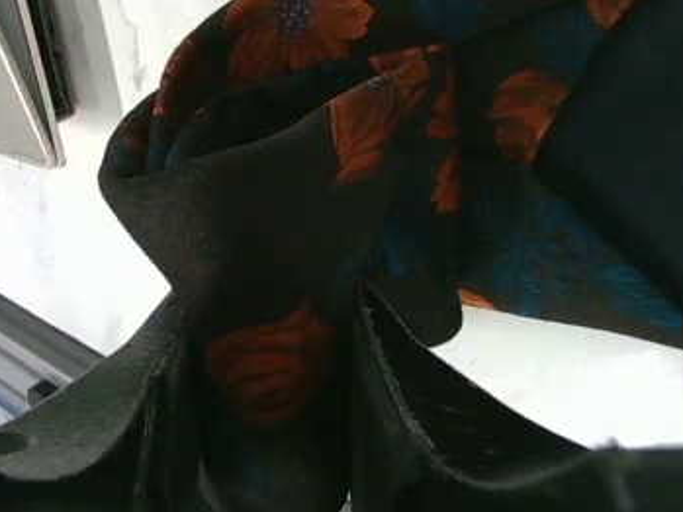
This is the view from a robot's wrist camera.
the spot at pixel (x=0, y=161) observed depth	13 in
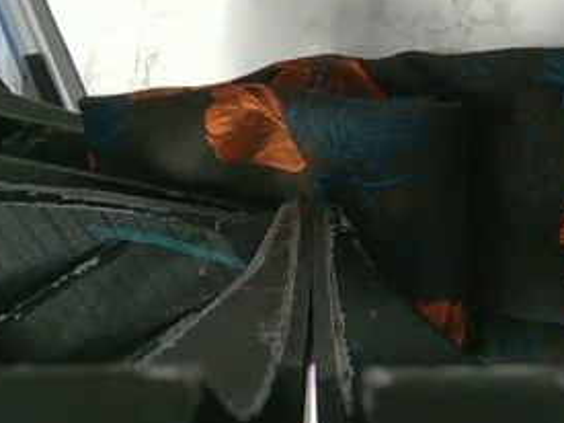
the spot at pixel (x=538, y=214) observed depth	5 in
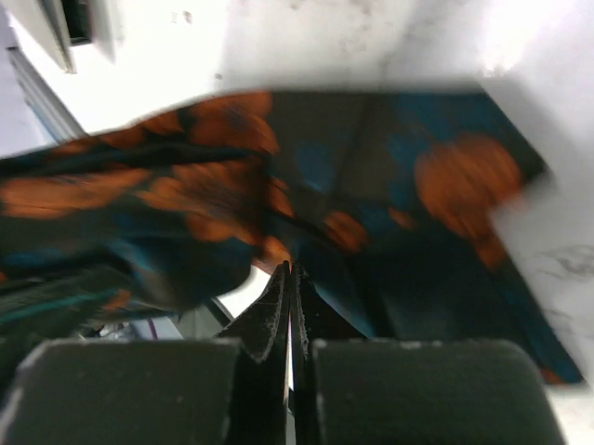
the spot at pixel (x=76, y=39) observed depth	9 in
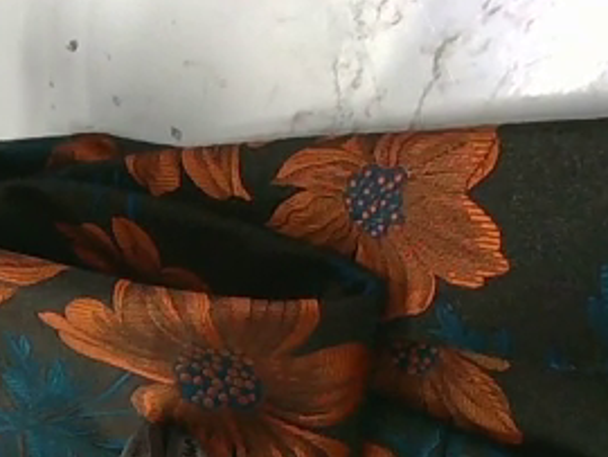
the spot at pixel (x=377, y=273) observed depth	5 in
